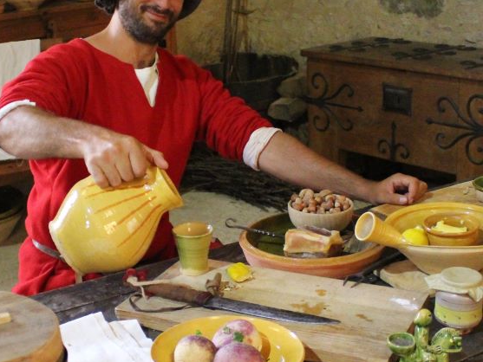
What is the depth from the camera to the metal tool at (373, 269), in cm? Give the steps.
Edge pixels: (343, 284), (397, 250)
Physical size across the line of sight ≈ 13.0 cm
Size in pixels = sqrt((397 - 343)^2 + (284 - 250)^2) = 64 px
Focal length ≈ 850 px
Depth = focal length * physical size / size in pixels = 850 * 13.0 / 64 = 172.7 cm
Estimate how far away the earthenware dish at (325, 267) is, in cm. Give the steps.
Edge pixels: (240, 234), (381, 257)
Physical size across the line of sight ≈ 29.4 cm
Size in pixels = sqrt((381 - 240)^2 + (257 - 234)^2) = 143 px
Depth = focal length * physical size / size in pixels = 850 * 29.4 / 143 = 174.8 cm
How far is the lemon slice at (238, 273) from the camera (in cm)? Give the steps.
Edge pixels: (226, 273), (252, 273)
Physical size across the line of sight ≈ 5.2 cm
Size in pixels = 252 - 226 = 26 px
Depth = focal length * physical size / size in pixels = 850 * 5.2 / 26 = 170.0 cm
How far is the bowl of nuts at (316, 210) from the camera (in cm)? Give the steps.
Edge pixels: (287, 207), (354, 212)
Physical size across the line of sight ≈ 14.9 cm
Size in pixels = sqrt((354 - 287)^2 + (212 - 207)^2) = 67 px
Depth = focal length * physical size / size in pixels = 850 * 14.9 / 67 = 189.0 cm
